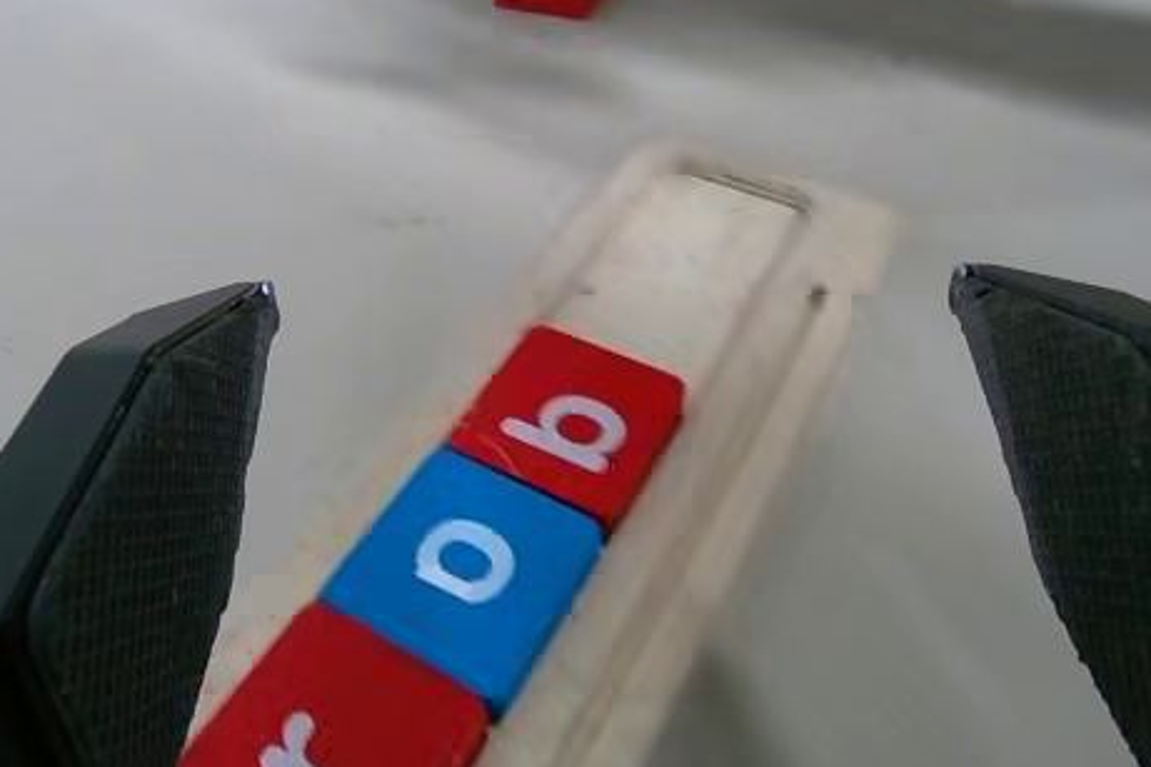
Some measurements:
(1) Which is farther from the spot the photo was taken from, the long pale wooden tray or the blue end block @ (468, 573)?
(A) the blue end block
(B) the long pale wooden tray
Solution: B
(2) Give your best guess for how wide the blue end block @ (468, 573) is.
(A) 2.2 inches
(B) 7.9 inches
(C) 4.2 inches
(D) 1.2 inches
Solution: D
